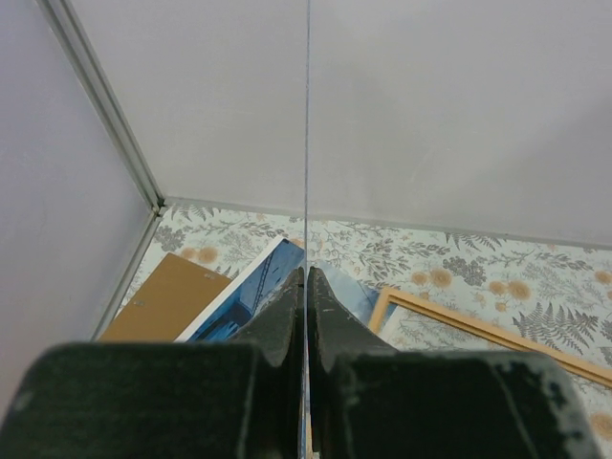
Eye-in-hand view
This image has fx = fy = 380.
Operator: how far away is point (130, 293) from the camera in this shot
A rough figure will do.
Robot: Roughly 0.71m
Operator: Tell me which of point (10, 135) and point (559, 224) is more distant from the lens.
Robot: Point (559, 224)
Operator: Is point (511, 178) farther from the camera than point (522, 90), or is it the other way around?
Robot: Point (511, 178)
